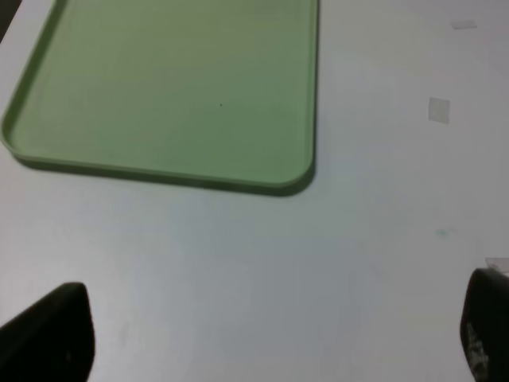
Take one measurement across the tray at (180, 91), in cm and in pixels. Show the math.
True size ≈ 26.0 cm
Edge pixels: (17, 90), (315, 97)
Size in the image = sqrt((315 - 17)^2 + (97 - 90)^2) = 298 px
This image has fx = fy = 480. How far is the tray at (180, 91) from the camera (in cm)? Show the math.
Distance from the camera = focal length * true size / size in the image = 480 * 26.0 / 298 = 41.9 cm
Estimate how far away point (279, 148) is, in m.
0.40
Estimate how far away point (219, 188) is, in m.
0.39
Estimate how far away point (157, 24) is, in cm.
47.6
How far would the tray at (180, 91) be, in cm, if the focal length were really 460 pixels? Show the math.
Distance from the camera = focal length * true size / size in the image = 460 * 26.0 / 298 = 40.1 cm
